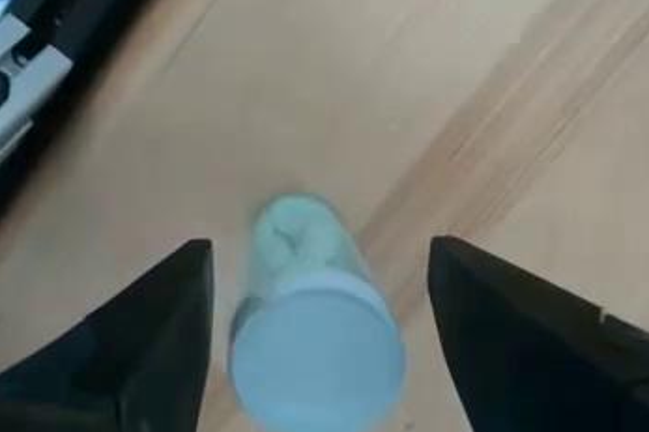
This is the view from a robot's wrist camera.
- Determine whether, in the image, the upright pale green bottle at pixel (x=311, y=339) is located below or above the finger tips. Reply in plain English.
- The upright pale green bottle at pixel (x=311, y=339) appears below the finger tips in the image.
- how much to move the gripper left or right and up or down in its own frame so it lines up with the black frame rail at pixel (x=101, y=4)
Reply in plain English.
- Aligning the claw with the black frame rail at pixel (x=101, y=4) in the end effector's frame takes 4.8 centimeters left and 4.1 centimeters up.
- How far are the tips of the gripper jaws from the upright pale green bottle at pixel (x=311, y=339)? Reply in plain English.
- The distance separating the upright pale green bottle at pixel (x=311, y=339) from the fingertips is 2.2 centimeters.
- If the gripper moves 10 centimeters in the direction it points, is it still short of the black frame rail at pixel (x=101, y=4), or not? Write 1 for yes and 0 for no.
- 0
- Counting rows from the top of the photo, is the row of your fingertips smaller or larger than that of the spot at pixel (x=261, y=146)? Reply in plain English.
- The row number is larger for the fingertips.
